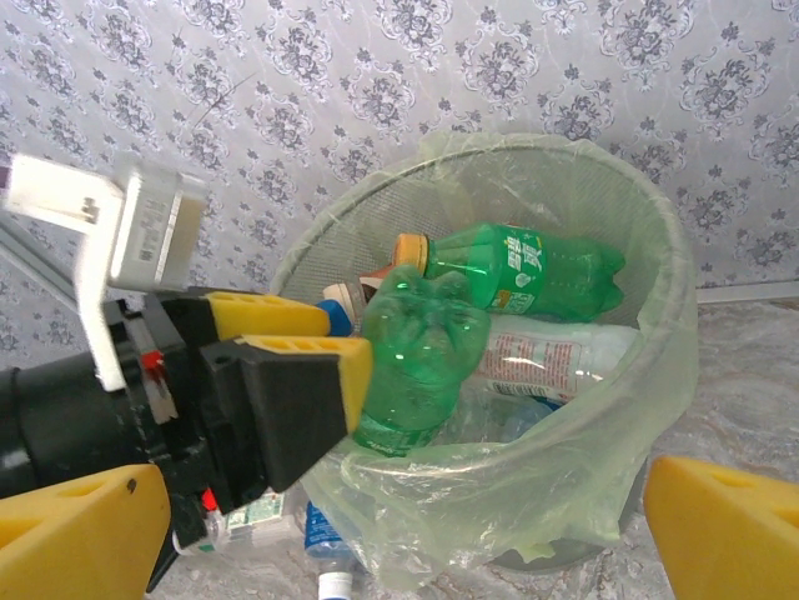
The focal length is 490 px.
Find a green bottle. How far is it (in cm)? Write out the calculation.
Position in the image: (522, 271)
Opposite edges: (395, 253), (616, 285)
Size in the image = sqrt((616 - 395)**2 + (285 - 253)**2) = 223 px
Actual size ~ 15.5 cm
Depth = focal length * actual size / size in the image = 490 * 15.5 / 223 = 34.1 cm
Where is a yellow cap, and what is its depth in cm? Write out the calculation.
Position in the image: (412, 244)
Opposite edges: (395, 249), (427, 255)
Size in the image = sqrt((427 - 395)**2 + (255 - 249)**2) = 33 px
Actual size ~ 2.1 cm
Depth = focal length * actual size / size in the image = 490 * 2.1 / 33 = 31.2 cm
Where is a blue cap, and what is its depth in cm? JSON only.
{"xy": [340, 321], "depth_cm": 33.1}
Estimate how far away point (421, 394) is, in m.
0.241
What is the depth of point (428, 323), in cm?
24.7
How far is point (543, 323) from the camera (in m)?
0.328
